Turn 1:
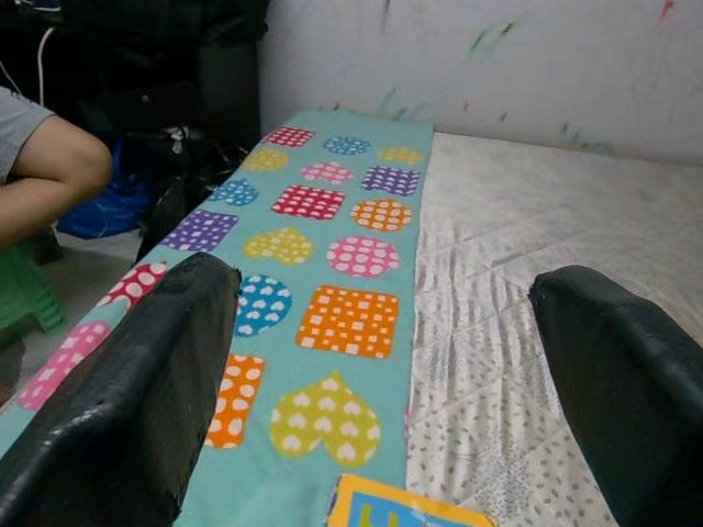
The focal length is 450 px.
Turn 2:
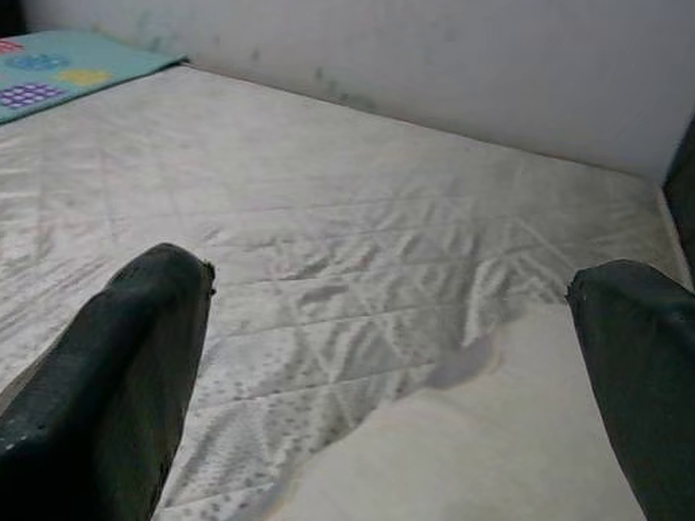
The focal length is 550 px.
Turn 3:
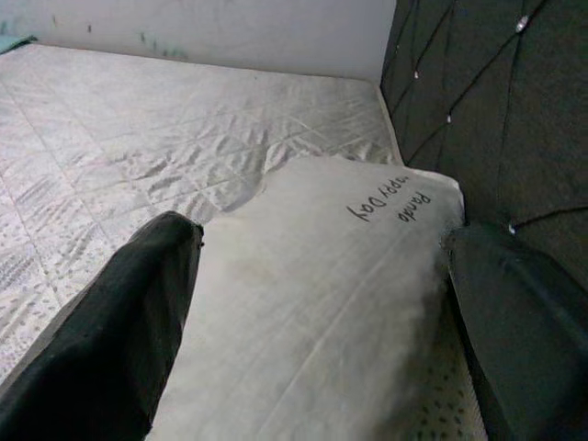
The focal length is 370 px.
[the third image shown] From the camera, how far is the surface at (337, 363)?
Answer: 297 mm
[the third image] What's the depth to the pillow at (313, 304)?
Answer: 328 mm
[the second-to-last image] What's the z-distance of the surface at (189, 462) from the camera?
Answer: 485 mm
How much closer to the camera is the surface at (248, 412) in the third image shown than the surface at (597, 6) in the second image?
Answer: 735 mm
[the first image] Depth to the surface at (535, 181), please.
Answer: 1063 mm
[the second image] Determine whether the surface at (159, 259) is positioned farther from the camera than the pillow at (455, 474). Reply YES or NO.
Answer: NO
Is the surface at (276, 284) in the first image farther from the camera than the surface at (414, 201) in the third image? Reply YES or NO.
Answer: YES
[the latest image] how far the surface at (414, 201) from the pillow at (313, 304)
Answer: 222 mm
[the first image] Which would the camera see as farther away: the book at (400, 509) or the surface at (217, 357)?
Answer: the book at (400, 509)
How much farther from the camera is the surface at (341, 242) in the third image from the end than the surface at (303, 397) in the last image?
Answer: 512 mm
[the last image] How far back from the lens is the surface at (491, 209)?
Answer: 448 mm
